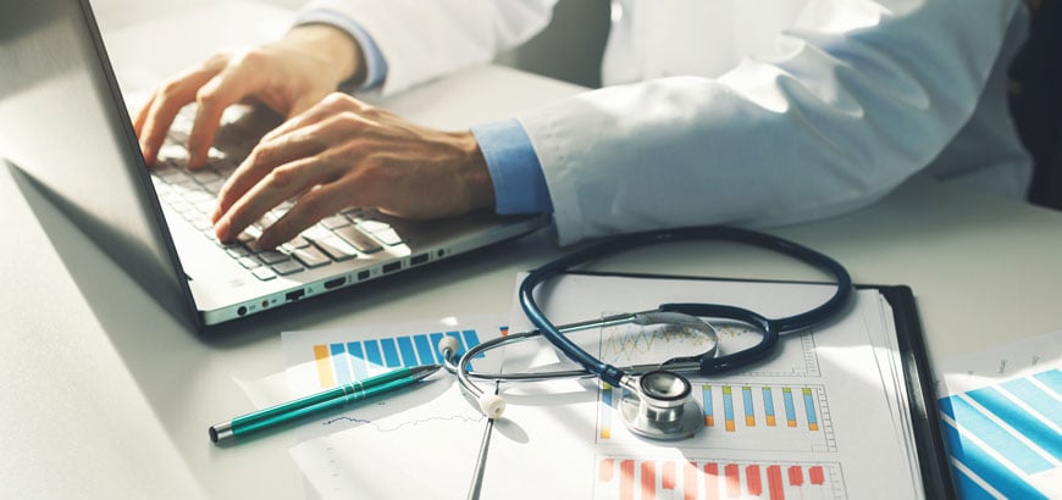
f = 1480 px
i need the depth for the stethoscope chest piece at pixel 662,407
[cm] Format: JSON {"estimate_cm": 82.9}
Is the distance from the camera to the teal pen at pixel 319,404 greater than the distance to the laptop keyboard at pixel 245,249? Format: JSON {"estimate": false}
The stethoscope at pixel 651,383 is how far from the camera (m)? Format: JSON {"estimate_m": 0.852}
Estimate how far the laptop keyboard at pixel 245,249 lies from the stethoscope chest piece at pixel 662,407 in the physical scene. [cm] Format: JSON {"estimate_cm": 33.3}
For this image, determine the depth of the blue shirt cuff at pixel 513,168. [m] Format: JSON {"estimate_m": 1.055}
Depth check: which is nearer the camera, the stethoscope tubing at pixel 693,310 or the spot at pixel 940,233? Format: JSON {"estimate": "stethoscope tubing at pixel 693,310"}
